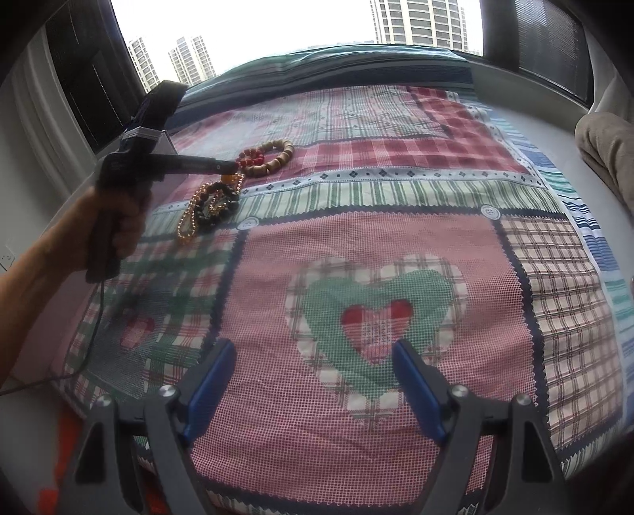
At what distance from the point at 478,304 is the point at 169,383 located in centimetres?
23.9

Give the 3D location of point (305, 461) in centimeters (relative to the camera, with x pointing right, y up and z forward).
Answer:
(-0.4, -10.9, 11.0)

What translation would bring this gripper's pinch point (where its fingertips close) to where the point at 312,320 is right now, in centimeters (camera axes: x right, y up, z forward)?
(-0.1, 0.4, 3.7)

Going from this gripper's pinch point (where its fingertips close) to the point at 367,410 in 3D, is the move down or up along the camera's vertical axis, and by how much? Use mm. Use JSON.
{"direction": "down", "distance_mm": 42}

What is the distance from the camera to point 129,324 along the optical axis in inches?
7.76

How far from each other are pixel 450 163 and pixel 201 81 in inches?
32.18

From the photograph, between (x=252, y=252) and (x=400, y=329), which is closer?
(x=400, y=329)

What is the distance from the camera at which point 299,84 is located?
0.493 metres

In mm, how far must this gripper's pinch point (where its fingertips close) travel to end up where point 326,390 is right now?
36

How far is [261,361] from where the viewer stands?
0.506 feet

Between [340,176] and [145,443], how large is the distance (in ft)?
1.053

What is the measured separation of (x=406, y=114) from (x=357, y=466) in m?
0.490

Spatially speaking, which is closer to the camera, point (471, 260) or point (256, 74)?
point (471, 260)

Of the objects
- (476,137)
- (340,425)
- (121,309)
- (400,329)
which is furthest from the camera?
(476,137)

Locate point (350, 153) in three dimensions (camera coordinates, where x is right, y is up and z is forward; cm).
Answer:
(4.8, 15.5, 28.6)

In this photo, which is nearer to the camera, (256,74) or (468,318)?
(468,318)

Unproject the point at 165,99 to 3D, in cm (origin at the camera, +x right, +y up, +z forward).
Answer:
(-13.5, 15.9, 14.8)

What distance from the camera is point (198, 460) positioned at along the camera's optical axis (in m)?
0.113

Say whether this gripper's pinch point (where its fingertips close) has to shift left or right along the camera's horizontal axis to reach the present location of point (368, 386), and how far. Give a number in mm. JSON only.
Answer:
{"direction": "right", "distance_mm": 32}

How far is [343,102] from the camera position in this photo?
433mm

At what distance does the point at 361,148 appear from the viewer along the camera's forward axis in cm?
29.1

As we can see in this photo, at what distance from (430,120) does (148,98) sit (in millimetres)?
412

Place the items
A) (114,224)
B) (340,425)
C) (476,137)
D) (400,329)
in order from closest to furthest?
(340,425) → (400,329) → (114,224) → (476,137)

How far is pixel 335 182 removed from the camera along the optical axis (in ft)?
0.821

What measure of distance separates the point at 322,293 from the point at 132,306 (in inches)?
8.21

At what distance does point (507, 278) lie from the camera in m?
0.147

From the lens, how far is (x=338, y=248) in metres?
0.195
